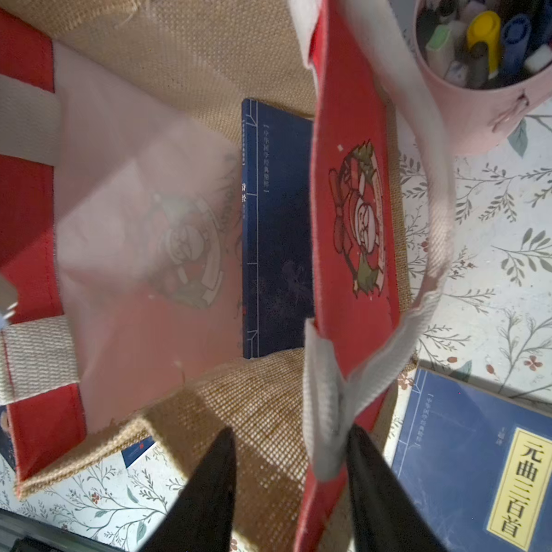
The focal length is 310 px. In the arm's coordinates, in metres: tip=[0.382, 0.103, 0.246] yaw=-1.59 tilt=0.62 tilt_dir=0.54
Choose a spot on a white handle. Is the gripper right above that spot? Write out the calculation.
White handle: pixel (328, 420)
Going straight down, the gripper lands at: (381, 336)
Error right in the picture ≈ 0.011 m (as if seen from straight overhead; perspective puts the point's pixel left of the landing spot)
Error up in the picture ≈ 0.011 m (as if seen from straight overhead; perspective puts the point's pixel below the landing spot)
Picture right, in the arm's axes = (cos(yaw), sin(yaw)) = (cos(-1.59), sin(-1.59)) = (-0.019, -1.000)
Picture up, in the arm's axes = (-sin(yaw), cos(yaw)) = (1.000, -0.019)
Move = error right * picture right + error up * picture up = 0.011 * (-0.019, -1.000) + 0.011 * (1.000, -0.019) = (0.011, -0.011) m
Target = tip + move = (0.382, 0.103) + (0.011, -0.011) = (0.393, 0.092) m
Length of the move = sqrt(0.011^2 + (-0.011)^2) = 0.016 m
Lined up (within 0.02 m)? 0.016 < 0.02, so yes
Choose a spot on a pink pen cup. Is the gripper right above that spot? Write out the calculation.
Pink pen cup: pixel (489, 95)
Going straight down, the gripper lands at: (381, 336)
Error right in the picture ≈ 0.076 m
Error up in the picture ≈ 0.150 m
Picture right, in the arm's axes = (cos(yaw), sin(yaw)) = (cos(-1.59), sin(-1.59)) = (-0.019, -1.000)
Picture up, in the arm's axes = (-sin(yaw), cos(yaw)) = (1.000, -0.019)
Move = error right * picture right + error up * picture up = 0.076 * (-0.019, -1.000) + 0.150 * (1.000, -0.019) = (0.149, -0.079) m
Target = tip + move = (0.382, 0.103) + (0.149, -0.079) = (0.531, 0.024) m
Length of the move = sqrt(0.149^2 + (-0.079)^2) = 0.169 m
Lined up (within 0.02 m)? 0.169 >= 0.02, so no
